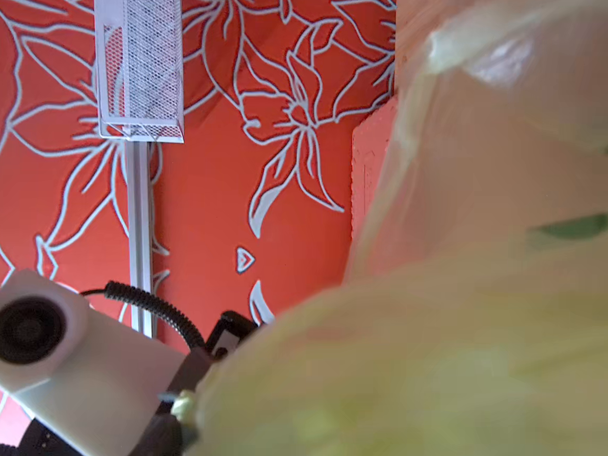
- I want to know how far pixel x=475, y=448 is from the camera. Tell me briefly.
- I'd say 7.9 cm.
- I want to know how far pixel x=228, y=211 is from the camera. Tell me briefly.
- I'd say 62.3 cm.
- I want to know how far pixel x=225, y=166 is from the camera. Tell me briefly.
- I'd say 61.7 cm.
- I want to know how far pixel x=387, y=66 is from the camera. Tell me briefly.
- I'd say 67.6 cm.
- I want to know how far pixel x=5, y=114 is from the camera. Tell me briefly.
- I'd say 53.2 cm.
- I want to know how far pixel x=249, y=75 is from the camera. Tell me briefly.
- I'd say 61.6 cm.
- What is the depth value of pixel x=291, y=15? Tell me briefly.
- Roughly 62.5 cm.
